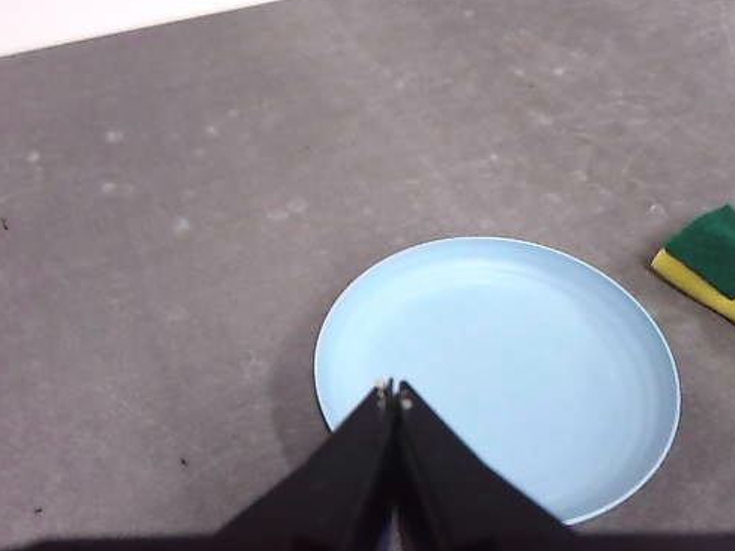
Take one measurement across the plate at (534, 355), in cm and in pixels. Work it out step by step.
True span ≈ 20.3 cm
Edge pixels: (338, 297), (675, 432)
Span in pixels = sqrt((675 - 338)^2 + (432 - 297)^2) = 363 px
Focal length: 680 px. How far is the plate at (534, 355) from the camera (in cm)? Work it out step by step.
Distance = focal length * true span / span in pixels = 680 * 20.3 / 363 = 38.0 cm
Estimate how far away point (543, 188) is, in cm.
54.1
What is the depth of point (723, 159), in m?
0.57
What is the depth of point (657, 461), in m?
0.35
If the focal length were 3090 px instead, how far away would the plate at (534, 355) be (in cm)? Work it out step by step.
Distance = focal length * true span / span in pixels = 3090 * 20.3 / 363 = 172.8 cm
